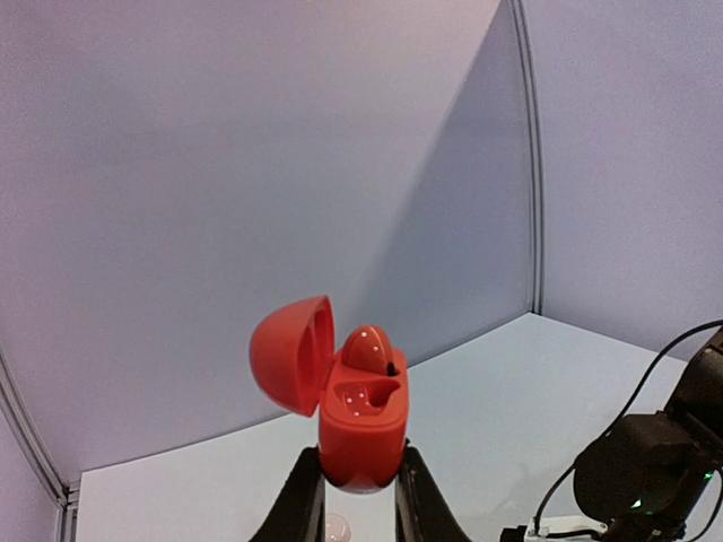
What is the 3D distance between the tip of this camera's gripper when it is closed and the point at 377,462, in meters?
0.019

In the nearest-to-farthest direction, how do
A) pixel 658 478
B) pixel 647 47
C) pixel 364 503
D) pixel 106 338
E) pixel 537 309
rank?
pixel 658 478, pixel 364 503, pixel 106 338, pixel 647 47, pixel 537 309

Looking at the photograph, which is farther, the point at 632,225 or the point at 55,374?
the point at 632,225

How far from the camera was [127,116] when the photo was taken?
0.455 m

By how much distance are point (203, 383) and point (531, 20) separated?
3.658 ft

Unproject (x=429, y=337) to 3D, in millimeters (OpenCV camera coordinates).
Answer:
(156, 156, 823)

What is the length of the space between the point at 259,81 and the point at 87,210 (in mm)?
324

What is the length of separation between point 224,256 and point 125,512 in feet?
1.407

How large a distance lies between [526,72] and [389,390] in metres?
1.017

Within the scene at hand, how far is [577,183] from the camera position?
831mm

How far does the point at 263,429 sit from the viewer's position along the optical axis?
624 mm

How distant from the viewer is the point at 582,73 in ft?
2.410

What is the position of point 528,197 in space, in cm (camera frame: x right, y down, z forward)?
(44.1, -17.9, 92.7)

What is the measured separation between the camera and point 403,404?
3.32 inches

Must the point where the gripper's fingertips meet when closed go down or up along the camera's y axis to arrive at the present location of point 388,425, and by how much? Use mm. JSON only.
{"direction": "up", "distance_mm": 19}

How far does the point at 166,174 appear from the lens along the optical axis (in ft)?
1.647

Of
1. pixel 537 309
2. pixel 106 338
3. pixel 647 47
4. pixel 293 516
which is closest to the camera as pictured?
pixel 293 516

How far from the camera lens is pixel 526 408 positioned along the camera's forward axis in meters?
0.597

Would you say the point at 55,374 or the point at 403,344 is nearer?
the point at 55,374

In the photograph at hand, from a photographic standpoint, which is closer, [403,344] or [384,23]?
[384,23]

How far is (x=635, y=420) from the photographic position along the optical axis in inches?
7.53

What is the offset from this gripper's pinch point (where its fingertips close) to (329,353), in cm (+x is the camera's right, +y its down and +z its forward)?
(-0.8, -2.9, 1.0)

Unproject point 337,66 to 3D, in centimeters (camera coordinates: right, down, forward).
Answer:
(-3.7, -34.4, 60.3)

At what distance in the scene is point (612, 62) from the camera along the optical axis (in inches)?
25.90

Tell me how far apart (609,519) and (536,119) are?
37.14 inches

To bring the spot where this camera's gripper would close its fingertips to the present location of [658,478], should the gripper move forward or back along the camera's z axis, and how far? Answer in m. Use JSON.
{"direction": "forward", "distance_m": 0.073}

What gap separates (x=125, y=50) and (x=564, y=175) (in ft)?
3.156
